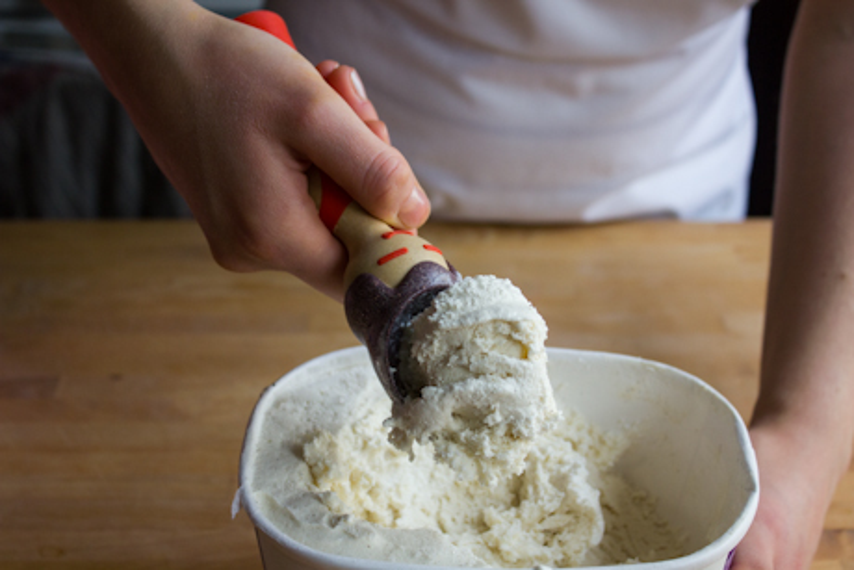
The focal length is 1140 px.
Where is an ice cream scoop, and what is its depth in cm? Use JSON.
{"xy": [372, 262], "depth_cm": 46.0}
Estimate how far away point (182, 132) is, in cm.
52.0
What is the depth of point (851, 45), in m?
0.625
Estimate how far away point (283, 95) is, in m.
0.493
